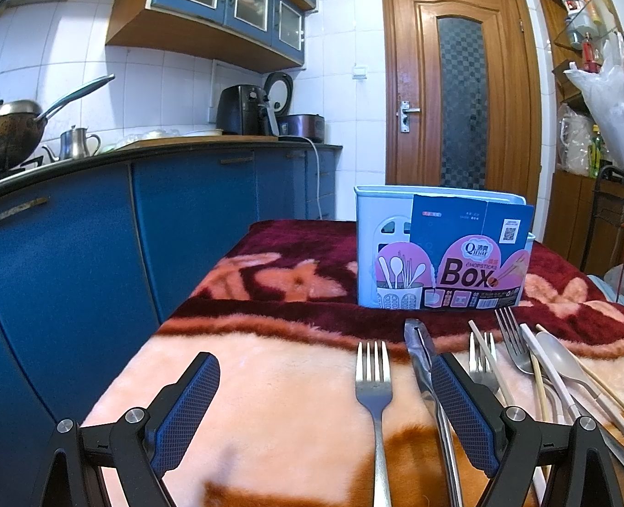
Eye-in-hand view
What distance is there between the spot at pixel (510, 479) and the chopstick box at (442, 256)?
It comes to 0.204 m.

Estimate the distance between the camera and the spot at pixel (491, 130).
Looks like 1.155 m.

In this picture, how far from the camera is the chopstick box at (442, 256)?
The camera is 0.223 m from the chopstick box at (442, 256).

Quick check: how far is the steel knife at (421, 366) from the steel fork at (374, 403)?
They're about 0.046 m apart.

